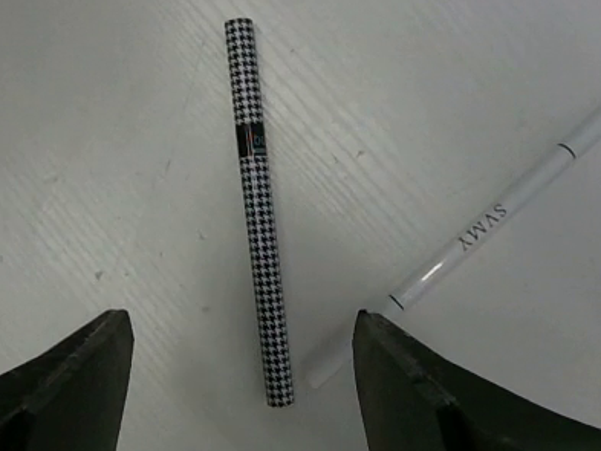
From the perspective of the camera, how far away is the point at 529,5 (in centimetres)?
20.4

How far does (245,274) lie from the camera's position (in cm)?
20.4

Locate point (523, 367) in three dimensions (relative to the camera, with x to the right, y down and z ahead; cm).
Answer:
(7.4, 4.7, 20.6)

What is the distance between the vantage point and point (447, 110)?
20.4cm

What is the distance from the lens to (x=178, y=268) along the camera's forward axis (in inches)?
7.99

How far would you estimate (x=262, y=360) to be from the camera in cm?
20.4

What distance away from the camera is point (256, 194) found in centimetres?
19.8

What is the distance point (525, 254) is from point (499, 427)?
0.139 meters

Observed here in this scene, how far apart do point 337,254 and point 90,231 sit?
0.085 meters

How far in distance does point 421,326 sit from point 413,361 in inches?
3.99

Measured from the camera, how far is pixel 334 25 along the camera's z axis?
7.99 inches

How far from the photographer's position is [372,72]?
203 millimetres

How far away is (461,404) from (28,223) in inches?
6.53

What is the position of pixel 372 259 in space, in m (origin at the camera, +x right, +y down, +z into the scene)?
(0.024, 0.011, 0.205)

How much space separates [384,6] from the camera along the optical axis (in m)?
0.203

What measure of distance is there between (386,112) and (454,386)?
4.93 inches

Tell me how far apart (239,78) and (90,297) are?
0.090 metres

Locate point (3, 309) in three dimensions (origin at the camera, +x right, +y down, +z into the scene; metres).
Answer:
(-0.104, 0.030, 0.202)
